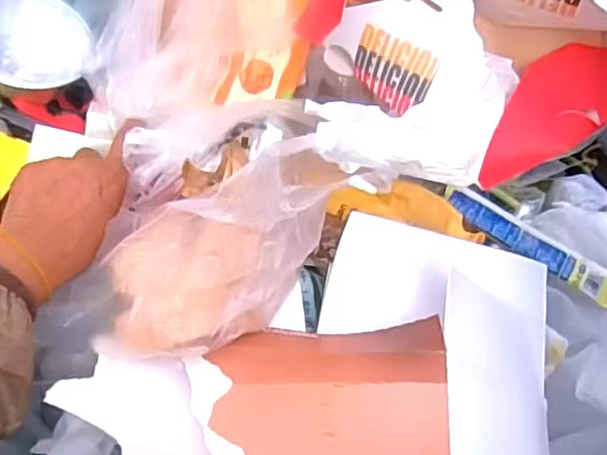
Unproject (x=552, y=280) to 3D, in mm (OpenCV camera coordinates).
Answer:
(177, 38, 462)

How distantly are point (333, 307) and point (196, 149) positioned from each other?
14.3cm

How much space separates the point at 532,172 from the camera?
561mm

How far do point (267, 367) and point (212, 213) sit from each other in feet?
0.312

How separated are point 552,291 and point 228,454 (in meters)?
0.264

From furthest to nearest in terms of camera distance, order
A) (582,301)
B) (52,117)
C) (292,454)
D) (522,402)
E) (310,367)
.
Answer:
(52,117)
(582,301)
(522,402)
(310,367)
(292,454)

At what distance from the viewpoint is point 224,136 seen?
1.404 ft

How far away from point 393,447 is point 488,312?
12.8 centimetres

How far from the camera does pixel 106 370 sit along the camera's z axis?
36.1 cm

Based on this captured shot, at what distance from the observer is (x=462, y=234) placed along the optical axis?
0.451m

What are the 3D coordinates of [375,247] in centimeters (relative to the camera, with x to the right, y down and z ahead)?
(4.8, 1.3, 42.3)

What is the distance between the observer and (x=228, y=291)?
1.161ft

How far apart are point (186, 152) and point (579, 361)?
29.9cm

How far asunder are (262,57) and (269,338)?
245mm

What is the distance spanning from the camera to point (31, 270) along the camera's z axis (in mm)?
361

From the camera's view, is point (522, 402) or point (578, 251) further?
point (578, 251)

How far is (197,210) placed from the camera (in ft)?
1.151

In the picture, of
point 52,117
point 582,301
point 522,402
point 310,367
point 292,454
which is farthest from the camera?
point 52,117

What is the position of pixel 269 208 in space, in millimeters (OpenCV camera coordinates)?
(-19, -10, 345)

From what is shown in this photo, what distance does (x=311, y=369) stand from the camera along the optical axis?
361 millimetres

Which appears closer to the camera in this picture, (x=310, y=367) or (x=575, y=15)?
(x=575, y=15)

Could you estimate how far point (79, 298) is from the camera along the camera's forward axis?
38.2cm
